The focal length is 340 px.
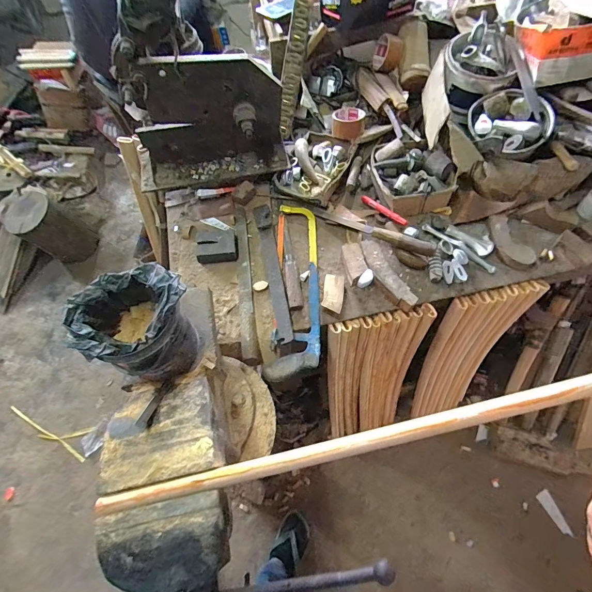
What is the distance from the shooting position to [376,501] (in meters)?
1.221

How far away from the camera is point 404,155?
87.7 centimetres

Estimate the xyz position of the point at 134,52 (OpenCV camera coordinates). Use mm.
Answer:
(-302, -456, 644)

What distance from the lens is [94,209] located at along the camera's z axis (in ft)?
6.193

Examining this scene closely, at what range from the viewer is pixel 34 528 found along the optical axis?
1.199 metres

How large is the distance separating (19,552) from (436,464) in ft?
4.902

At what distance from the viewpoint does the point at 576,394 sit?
1.227ft

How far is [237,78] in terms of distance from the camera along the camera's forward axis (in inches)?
28.39

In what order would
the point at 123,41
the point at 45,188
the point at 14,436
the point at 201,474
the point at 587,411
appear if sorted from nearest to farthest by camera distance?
1. the point at 201,474
2. the point at 123,41
3. the point at 587,411
4. the point at 14,436
5. the point at 45,188

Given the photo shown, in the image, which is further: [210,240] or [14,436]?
[14,436]

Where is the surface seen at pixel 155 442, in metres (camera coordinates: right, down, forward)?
(-0.176, 0.184, 0.431)

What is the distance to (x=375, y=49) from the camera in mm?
1009

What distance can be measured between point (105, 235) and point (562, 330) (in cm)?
200.8

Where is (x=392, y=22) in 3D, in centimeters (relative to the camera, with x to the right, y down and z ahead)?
(28.7, -81.0, 102.1)

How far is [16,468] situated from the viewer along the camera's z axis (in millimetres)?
1276

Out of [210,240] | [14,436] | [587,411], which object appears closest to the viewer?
[210,240]

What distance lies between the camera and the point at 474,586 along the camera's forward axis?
111.4 cm

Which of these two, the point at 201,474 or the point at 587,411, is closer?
the point at 201,474

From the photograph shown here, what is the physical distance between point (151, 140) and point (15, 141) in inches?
75.86

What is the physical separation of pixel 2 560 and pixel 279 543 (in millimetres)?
952

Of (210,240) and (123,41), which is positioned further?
(210,240)

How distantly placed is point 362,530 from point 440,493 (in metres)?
0.312

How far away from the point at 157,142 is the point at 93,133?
1784mm
